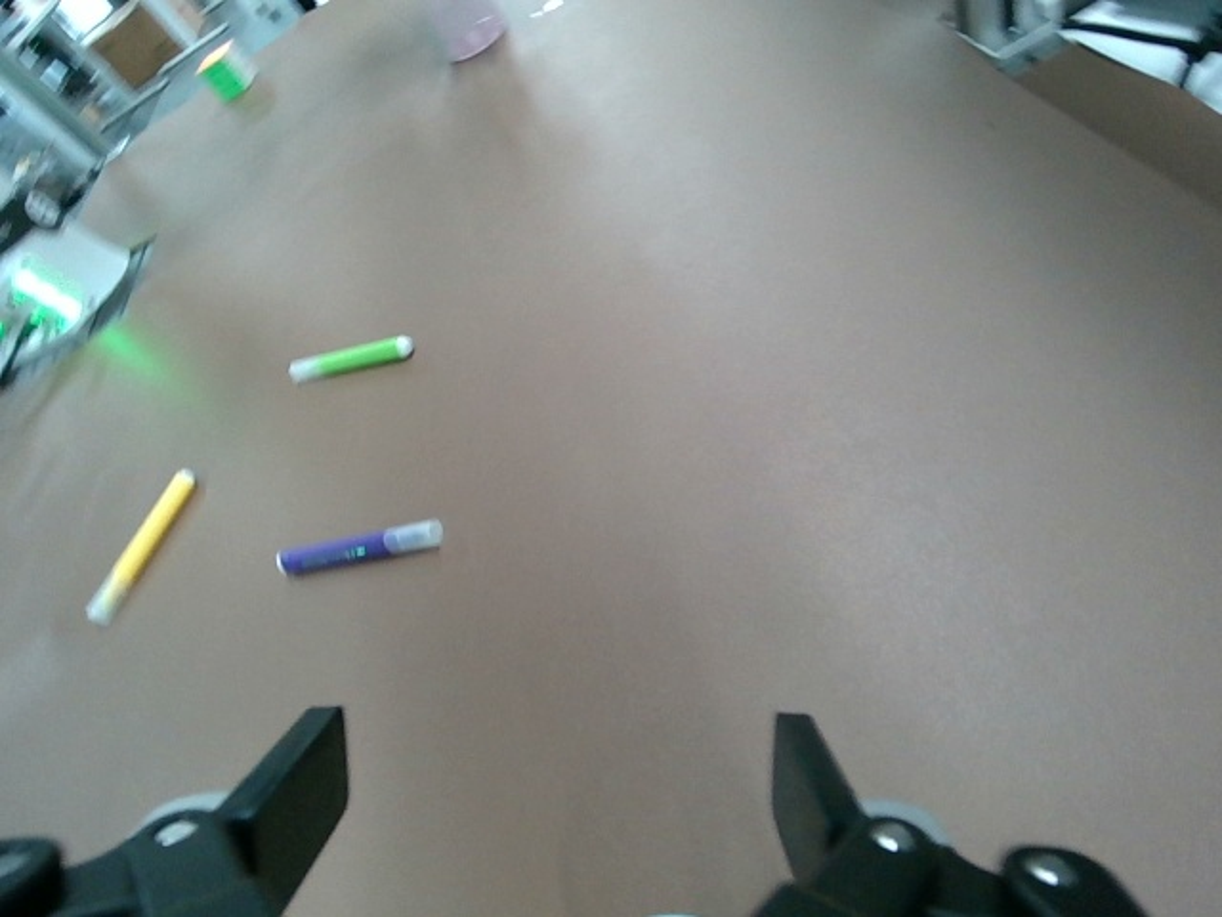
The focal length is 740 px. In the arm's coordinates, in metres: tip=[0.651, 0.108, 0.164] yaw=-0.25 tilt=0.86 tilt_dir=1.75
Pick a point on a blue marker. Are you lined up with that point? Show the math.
Blue marker: pixel (422, 535)
Spot straight below the gripper: (770, 844)
Error right in the image ≈ -0.191 m
Error up in the image ≈ 0.187 m
Image right, in the arm's axes = (cos(yaw), sin(yaw)) = (cos(-0.25), sin(-0.25)) = (0.969, -0.247)
Image up, in the arm's axes = (-sin(yaw), cos(yaw)) = (0.247, 0.969)
Move = error right · image right + error up · image up = -0.191 · (0.969, -0.247) + 0.187 · (0.247, 0.969) = (-0.139, 0.228) m
Target = tip + move = (0.651, 0.108) + (-0.139, 0.228) = (0.512, 0.336) m
Length of the move = √((-0.139)² + 0.228²) = 0.267 m
Lined up (within 0.02 m)? 0.267 ≥ 0.02, so no
